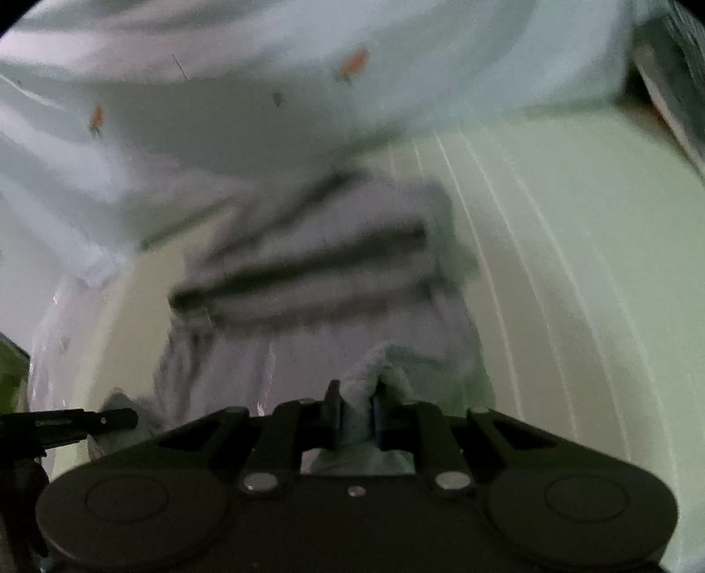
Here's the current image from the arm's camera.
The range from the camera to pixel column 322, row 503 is 2.0 inches.
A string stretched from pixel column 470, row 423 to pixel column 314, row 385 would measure 7.7 inches.
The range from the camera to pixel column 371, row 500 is 2.0 inches.
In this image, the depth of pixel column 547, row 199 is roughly 11.8 inches.
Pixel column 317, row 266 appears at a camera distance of 13.4 inches.
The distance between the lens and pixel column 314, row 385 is 10.4 inches.
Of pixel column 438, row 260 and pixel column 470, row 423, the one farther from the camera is pixel column 438, row 260.
